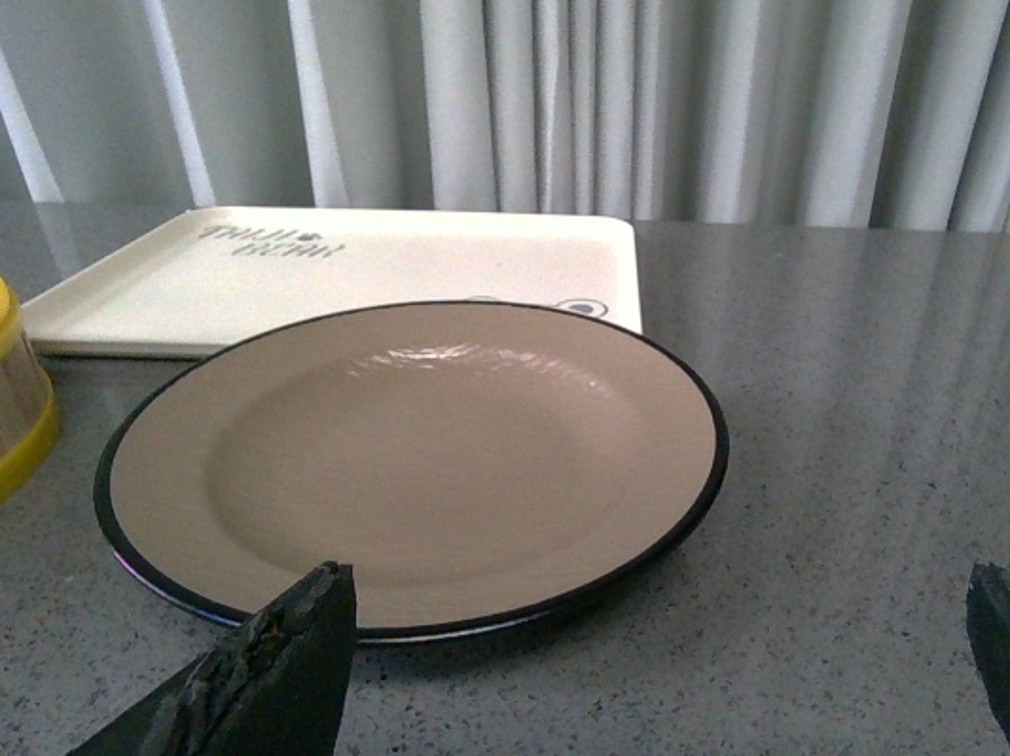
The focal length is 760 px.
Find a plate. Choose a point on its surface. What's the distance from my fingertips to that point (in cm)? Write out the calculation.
Where the fingertips would meet: at (643, 586), depth ≈ 10.0 cm
Plate: at (493, 455), depth ≈ 32.6 cm
Forward = object depth - fingertip depth = 32.6 - 10.0 = 22.6 cm
Right of the fingertips ≈ -4.7 cm
Down from the fingertips ≈ -0.6 cm
Straight-line distance = √(forward² + right² + down²) = √(22.6² + (-4.7)² + (-0.6)²) = 23.1 cm
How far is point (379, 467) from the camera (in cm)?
32.0
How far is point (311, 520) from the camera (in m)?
0.29
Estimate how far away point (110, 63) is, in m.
0.69
